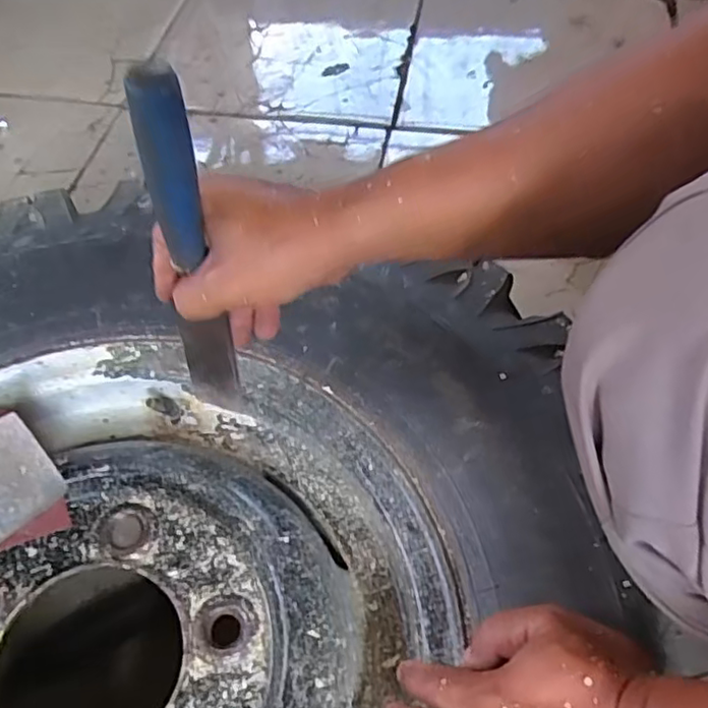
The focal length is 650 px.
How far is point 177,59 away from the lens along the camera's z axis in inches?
41.52

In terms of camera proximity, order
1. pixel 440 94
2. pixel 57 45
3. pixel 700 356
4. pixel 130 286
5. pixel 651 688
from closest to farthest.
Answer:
pixel 700 356
pixel 651 688
pixel 130 286
pixel 440 94
pixel 57 45

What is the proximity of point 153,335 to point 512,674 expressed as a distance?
0.338m

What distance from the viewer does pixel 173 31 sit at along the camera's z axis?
108.8 centimetres

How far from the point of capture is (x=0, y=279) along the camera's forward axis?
0.495m

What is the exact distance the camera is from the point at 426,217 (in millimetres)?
328

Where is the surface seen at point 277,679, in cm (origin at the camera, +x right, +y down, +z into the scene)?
(-4.4, 18.8, 36.5)

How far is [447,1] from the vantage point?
1.132 meters

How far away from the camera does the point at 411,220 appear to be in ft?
1.081

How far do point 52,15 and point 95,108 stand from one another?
340mm

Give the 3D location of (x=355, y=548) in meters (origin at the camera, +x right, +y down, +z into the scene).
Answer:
(0.001, 0.135, 0.442)

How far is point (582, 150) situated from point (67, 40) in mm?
1116

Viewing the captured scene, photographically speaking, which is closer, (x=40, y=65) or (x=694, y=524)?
(x=694, y=524)

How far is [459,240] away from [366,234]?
47 mm

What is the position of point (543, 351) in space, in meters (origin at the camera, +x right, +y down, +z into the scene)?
(0.132, 0.000, 0.457)

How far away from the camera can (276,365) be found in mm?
475

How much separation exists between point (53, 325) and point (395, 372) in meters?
0.258

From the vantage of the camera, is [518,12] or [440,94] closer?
[440,94]

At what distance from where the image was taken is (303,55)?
1.045 m

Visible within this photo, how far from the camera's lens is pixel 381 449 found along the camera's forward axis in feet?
1.428

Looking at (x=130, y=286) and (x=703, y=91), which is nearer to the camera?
(x=703, y=91)

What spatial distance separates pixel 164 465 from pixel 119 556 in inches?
2.58

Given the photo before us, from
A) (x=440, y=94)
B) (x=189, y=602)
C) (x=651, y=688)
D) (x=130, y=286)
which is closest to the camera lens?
(x=651, y=688)
